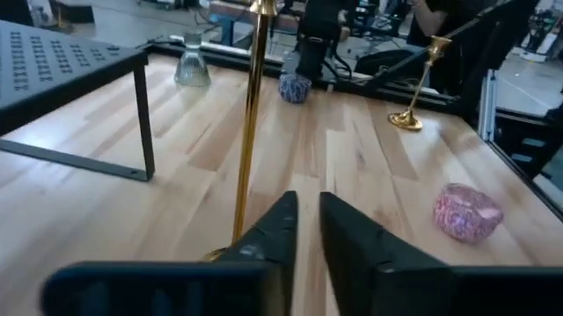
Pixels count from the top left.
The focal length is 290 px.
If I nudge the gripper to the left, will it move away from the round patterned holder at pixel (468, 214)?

yes

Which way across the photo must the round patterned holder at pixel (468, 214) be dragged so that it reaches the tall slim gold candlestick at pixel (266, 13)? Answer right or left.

left

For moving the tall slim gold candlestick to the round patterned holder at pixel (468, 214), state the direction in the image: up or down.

down

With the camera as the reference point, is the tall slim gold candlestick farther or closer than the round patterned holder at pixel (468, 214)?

closer

